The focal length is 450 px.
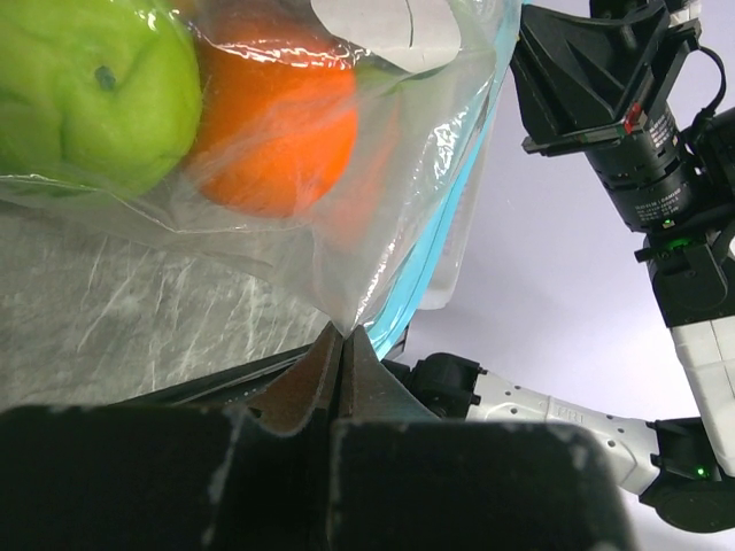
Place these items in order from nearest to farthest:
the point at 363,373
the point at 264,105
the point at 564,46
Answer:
the point at 363,373 → the point at 264,105 → the point at 564,46

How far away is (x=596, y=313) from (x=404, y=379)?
0.40 m

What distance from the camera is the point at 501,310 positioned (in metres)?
0.80

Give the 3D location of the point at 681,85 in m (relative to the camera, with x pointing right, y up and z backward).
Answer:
(0.498, 0.304, -0.700)

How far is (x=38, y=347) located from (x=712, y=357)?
0.45 metres

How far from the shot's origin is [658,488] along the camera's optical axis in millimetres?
440

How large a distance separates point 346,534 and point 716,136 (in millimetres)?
368

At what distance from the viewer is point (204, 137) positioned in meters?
0.15

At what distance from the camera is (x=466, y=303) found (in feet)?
2.68

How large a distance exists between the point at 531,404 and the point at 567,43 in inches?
14.53

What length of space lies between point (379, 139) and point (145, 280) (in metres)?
0.13

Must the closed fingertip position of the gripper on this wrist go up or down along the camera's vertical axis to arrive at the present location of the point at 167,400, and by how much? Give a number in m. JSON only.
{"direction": "down", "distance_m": 0.050}

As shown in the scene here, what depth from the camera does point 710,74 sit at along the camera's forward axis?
0.69m

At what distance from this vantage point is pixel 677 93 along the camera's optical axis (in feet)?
2.31

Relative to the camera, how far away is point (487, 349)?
31.79 inches

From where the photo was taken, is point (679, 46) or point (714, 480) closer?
point (679, 46)

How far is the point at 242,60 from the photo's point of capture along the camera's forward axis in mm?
141

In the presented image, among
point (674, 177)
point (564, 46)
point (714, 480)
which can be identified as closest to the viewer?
point (564, 46)

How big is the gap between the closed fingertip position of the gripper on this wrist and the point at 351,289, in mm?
14

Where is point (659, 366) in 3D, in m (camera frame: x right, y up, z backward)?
(0.473, -0.142, -0.716)

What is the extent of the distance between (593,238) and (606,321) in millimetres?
141

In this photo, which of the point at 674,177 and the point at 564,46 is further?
the point at 674,177

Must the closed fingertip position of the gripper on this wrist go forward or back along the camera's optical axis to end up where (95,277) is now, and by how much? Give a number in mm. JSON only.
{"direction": "forward", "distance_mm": 39}

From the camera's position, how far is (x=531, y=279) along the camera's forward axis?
2.553 feet

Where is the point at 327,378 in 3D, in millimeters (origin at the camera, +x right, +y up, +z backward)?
(-8, -21, -96)

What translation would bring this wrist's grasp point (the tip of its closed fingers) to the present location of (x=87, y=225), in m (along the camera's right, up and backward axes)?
(-0.105, 0.039, -0.028)

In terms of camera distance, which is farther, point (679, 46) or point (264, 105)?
point (679, 46)
